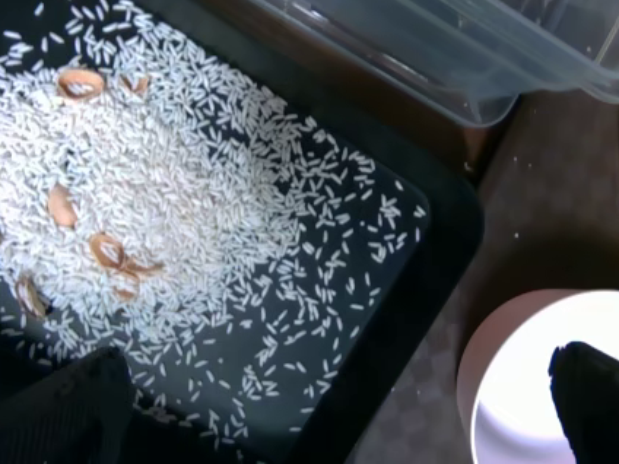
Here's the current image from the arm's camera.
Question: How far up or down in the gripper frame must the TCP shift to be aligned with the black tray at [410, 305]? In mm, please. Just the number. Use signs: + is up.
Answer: -77

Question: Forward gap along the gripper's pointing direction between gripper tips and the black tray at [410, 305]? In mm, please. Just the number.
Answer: 118

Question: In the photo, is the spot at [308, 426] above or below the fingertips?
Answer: Below.

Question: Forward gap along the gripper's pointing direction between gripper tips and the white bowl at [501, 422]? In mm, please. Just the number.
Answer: 109

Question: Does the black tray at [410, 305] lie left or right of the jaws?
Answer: right

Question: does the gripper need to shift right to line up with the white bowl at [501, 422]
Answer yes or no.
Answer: Yes.

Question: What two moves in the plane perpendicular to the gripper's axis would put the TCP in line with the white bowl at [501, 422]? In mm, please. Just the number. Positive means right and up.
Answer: 90, -150

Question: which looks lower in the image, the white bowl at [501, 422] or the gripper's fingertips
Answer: The white bowl at [501, 422].

